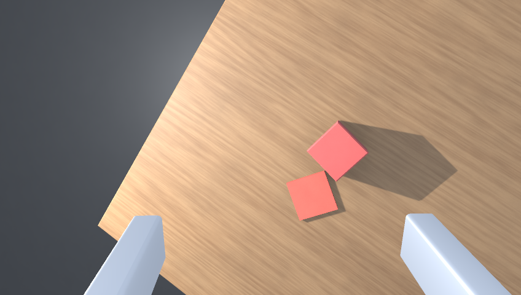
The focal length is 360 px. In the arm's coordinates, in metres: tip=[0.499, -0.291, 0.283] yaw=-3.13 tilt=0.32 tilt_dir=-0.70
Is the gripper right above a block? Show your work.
Block: pixel (338, 150)
Spot straight below the gripper: (326, 146)
Error right in the image: about 0.014 m
Error up in the image: about -0.004 m
Image right, in the arm's axes = (cos(yaw), sin(yaw)) = (cos(-3.13), sin(-3.13)) = (-1.000, -0.012)
Image up, in the arm's axes = (-sin(yaw), cos(yaw)) = (0.012, -1.000)
Move = error right * image right + error up * image up = 0.014 * (-1.000, -0.012) + (-0.004) * (0.012, -1.000) = (-0.014, 0.004) m
Goal = tip + move = (0.499, -0.291) + (-0.014, 0.004) = (0.485, -0.287) m
Length of the move = sqrt((-0.014)^2 + 0.004^2) = 0.015 m
Lined up (within 0.02 m)? 0.015 < 0.02, so yes
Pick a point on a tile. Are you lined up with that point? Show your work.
Tile: pixel (312, 195)
Spot straight below the gripper: (326, 146)
Error right in the image: about -0.018 m
Error up in the image: about -0.068 m
Image right, in the arm's axes = (cos(yaw), sin(yaw)) = (cos(-3.13), sin(-3.13)) = (-1.000, -0.012)
Image up, in the arm's axes = (-sin(yaw), cos(yaw)) = (0.012, -1.000)
Move = error right * image right + error up * image up = -0.018 * (-1.000, -0.012) + (-0.068) * (0.012, -1.000) = (0.017, 0.068) m
Goal = tip + move = (0.499, -0.291) + (0.017, 0.068) = (0.516, -0.223) m
Length of the move = sqrt(0.017^2 + 0.068^2) = 0.070 m
Lined up (within 0.02 m)? 0.070 >= 0.02, so no
